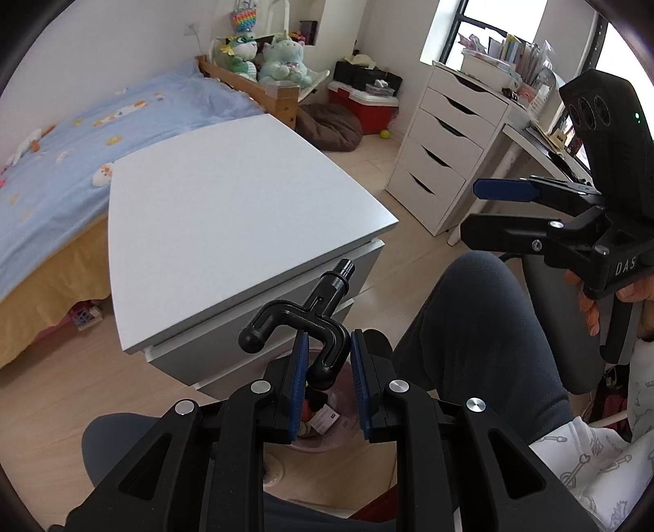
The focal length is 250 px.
Quick one: the surface at x=231, y=148 or the surface at x=154, y=328, which is farther out from the camera? the surface at x=231, y=148
distance from camera to the surface at x=515, y=294? 0.240 m
Tell me the depth offset from the surface at x=212, y=193 to the surface at x=218, y=129. 0.103 m
